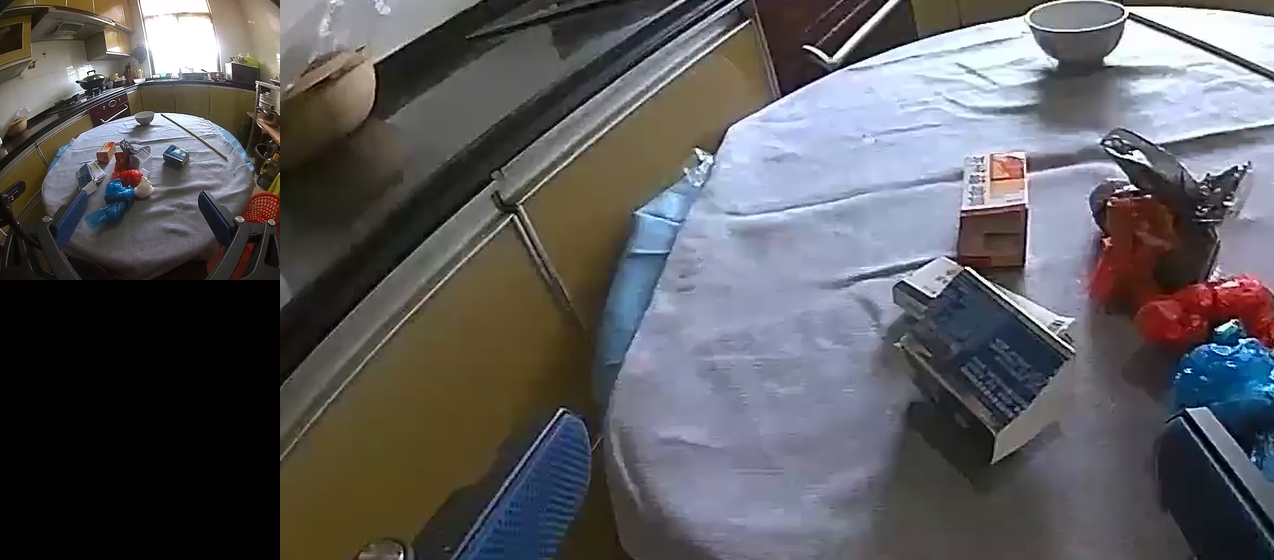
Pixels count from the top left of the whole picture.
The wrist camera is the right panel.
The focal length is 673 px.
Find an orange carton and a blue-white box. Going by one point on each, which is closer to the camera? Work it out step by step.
Orange carton: at (994, 206), depth ~ 45.1 cm
Blue-white box: at (986, 365), depth ~ 33.2 cm
Comparison: 33.2 < 45.1
Answer: blue-white box
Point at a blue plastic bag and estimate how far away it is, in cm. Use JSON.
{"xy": [1242, 402], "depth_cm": 26.1}
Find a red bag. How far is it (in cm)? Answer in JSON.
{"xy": [1203, 307], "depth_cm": 33.4}
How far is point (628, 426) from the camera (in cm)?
40.2
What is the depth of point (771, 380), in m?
0.419
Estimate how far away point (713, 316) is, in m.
0.482
